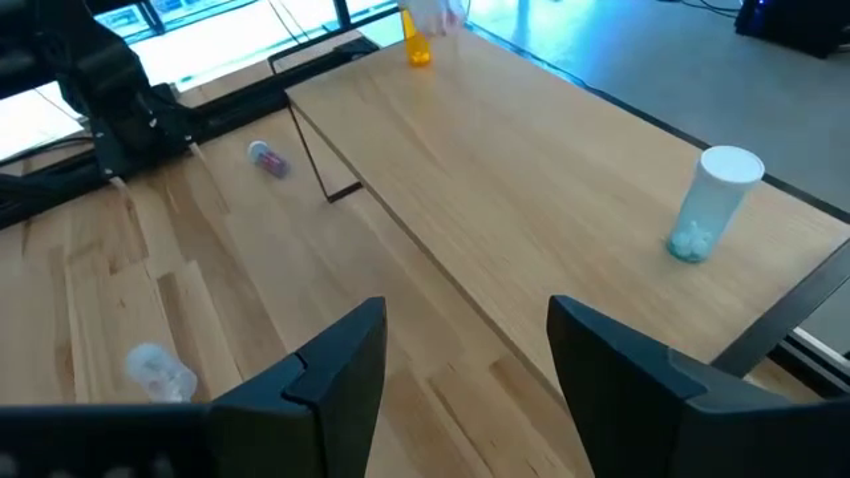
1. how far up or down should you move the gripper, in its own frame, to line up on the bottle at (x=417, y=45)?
up: 8.5 cm
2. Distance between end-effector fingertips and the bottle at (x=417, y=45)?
35.4 cm
